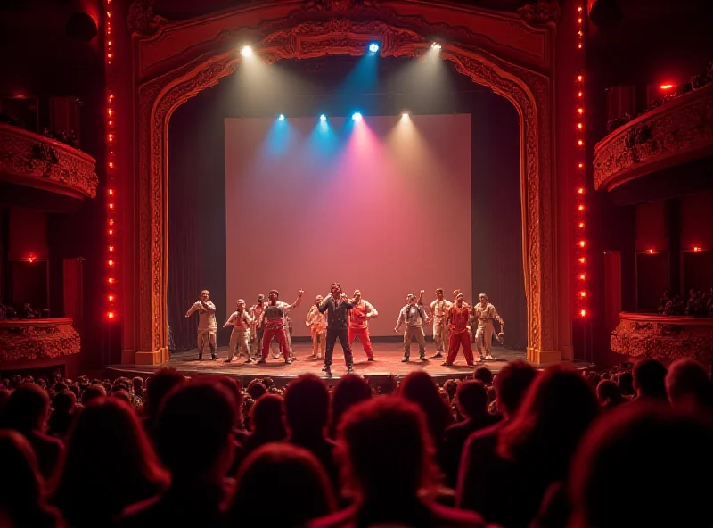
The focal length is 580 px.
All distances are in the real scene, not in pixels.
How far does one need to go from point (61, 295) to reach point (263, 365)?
443 cm

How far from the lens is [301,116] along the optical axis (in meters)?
15.5

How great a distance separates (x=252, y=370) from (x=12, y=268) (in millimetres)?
5637

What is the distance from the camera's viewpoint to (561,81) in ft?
38.1

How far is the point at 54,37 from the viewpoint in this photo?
11812 millimetres

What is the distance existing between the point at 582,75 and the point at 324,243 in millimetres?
7488

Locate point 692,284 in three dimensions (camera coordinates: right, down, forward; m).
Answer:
(6.57, 0.41, 11.29)

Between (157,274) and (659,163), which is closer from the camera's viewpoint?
(659,163)

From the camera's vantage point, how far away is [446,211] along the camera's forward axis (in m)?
15.4

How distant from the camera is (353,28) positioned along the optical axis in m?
11.7

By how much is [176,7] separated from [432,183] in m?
7.41

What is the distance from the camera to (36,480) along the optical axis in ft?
5.75

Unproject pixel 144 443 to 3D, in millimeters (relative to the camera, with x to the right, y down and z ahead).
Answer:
(-756, 642, 2059)

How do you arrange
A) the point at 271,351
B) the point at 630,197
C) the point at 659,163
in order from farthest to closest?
the point at 271,351
the point at 630,197
the point at 659,163

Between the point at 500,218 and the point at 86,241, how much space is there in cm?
990

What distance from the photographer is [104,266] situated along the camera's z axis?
1182 centimetres

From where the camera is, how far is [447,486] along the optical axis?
3148mm

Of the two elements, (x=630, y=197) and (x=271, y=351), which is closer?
(x=630, y=197)

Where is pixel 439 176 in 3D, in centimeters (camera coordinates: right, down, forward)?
(222, -234, 1537)

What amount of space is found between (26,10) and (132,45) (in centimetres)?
211

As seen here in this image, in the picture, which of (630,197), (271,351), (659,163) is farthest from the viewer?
(271,351)

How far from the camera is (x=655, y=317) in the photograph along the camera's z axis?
9.16 m
